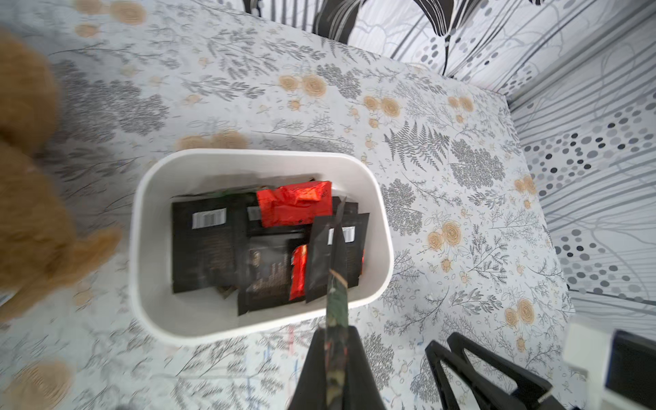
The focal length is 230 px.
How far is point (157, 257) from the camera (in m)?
0.214
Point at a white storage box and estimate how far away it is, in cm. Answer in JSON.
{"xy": [190, 318], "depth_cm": 22.1}
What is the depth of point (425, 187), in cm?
39.8
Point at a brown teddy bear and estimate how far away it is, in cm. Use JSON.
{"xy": [67, 254], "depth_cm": 16.8}
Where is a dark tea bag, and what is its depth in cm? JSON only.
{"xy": [208, 221], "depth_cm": 24.3}
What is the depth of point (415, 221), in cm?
37.0
